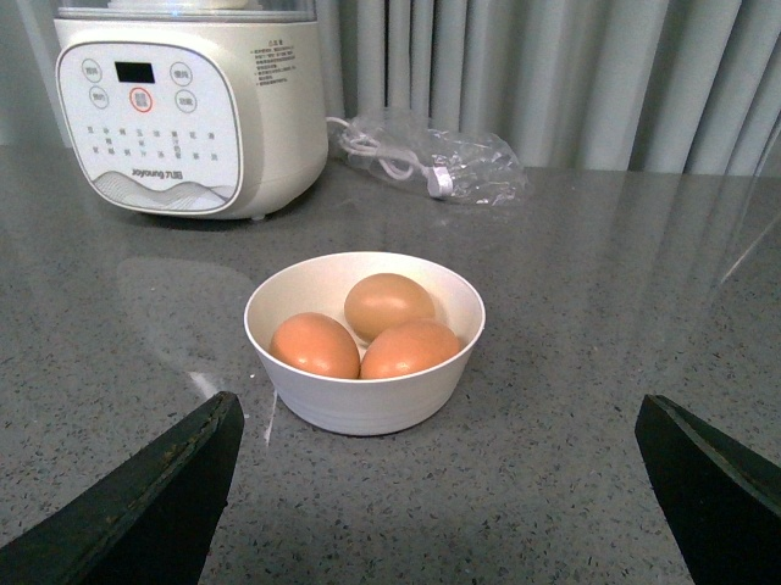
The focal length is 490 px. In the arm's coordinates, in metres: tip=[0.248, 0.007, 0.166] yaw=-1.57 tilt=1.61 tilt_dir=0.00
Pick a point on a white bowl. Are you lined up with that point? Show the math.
White bowl: pixel (364, 390)
Spot straight below the gripper: below the image
Error right in the image ≈ -0.020 m
Error up in the image ≈ 0.079 m
Image right, in the arm's axes = (cos(yaw), sin(yaw)) = (cos(-1.57), sin(-1.57)) = (0.001, -1.000)
Image up, in the arm's axes = (-sin(yaw), cos(yaw)) = (1.000, 0.001)
Move = error right × image right + error up × image up = -0.020 × (0.001, -1.000) + 0.079 × (1.000, 0.001) = (0.079, 0.020) m
New position = tip + move = (0.248, 0.007) + (0.079, 0.020) = (0.327, 0.027) m
Length of the move = √(0.079² + 0.020²) = 0.081 m
Lined up (within 0.02 m)? 0.081 ≥ 0.02, so no
